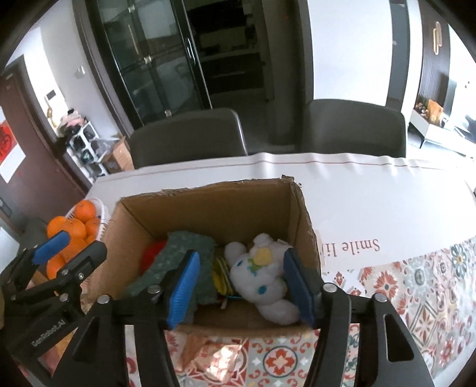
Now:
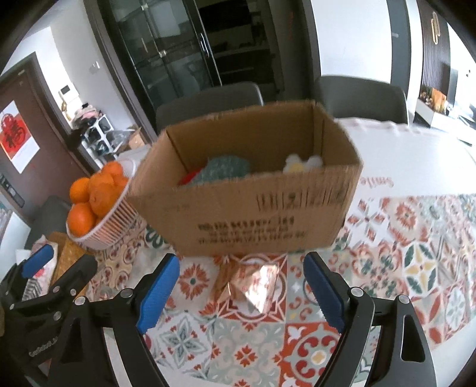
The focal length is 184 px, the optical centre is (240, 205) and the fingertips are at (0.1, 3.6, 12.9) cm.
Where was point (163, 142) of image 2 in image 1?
[121, 214]
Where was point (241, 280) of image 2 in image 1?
[203, 359]
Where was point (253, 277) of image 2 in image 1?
[214, 356]
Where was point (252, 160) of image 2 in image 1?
[217, 236]
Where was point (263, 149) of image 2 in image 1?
[229, 225]
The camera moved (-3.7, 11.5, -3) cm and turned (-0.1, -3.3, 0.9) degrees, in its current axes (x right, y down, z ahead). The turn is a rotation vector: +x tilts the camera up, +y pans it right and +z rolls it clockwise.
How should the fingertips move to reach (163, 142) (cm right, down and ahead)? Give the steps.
Same point in image 1: (121, 214)
Lens distortion: too large to triangulate
Depth: about 25.1 cm
Right of the camera: about -11.7 cm
Down from the camera: about -9.6 cm
Offset = (right, down, depth) - fingertips = (-11.7, -9.6, 25.1) - (0.1, 3.6, 12.9) = (-11.8, -13.2, 12.2) cm
Is that point where the fingertips would close? no
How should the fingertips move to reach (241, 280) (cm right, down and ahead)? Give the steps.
Same point in image 1: (203, 359)
Lens distortion: too large to triangulate
Depth: about 21.2 cm
Right of the camera: about 0.1 cm
Down from the camera: about 9.2 cm
Offset = (right, down, depth) - fingertips = (0.1, 9.2, 21.2) - (0.1, 3.6, 12.9) = (0.0, 5.6, 8.3) cm
Is that point where the fingertips would close? no
